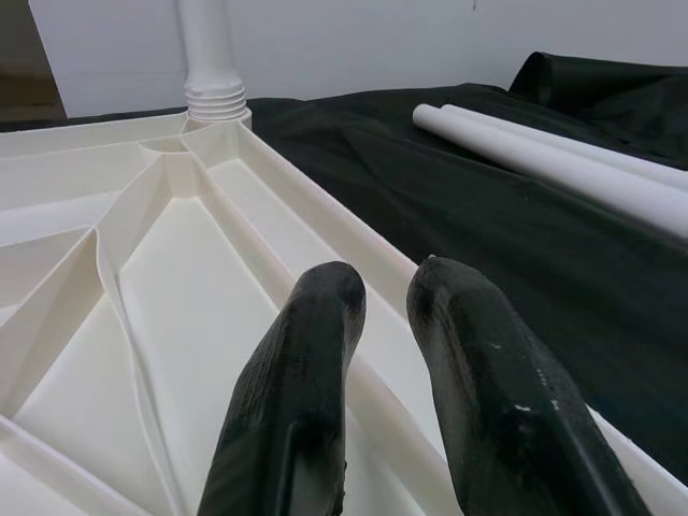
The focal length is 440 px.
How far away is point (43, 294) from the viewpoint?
158 mm

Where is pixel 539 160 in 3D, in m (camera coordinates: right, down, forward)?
(0.150, -0.076, 0.343)

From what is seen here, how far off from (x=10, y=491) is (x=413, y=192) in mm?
252

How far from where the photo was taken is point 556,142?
353mm

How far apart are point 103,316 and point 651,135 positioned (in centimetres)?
52.0

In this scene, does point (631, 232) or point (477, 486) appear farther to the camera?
point (631, 232)

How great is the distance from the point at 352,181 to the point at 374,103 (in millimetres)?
225

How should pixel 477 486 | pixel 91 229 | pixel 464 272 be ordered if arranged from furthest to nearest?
pixel 91 229
pixel 464 272
pixel 477 486

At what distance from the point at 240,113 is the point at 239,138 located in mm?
55

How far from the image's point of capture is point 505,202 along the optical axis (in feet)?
0.98

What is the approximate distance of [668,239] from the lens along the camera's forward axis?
0.888 feet

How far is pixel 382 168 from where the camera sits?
329 millimetres

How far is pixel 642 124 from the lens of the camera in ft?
1.52

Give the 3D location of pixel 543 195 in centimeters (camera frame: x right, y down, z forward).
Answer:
(14.0, -4.5, 31.4)

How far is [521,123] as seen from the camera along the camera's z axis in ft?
1.58

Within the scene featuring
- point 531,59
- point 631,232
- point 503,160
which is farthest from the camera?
point 531,59

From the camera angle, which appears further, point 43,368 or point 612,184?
point 612,184

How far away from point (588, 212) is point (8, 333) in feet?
1.03

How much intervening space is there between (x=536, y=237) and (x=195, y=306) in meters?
0.20

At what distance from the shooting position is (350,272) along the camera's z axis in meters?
0.09

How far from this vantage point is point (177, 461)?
123mm

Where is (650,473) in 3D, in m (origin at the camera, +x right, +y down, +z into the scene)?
(0.080, 0.057, 0.115)

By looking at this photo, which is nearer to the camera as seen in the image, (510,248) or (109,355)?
(109,355)
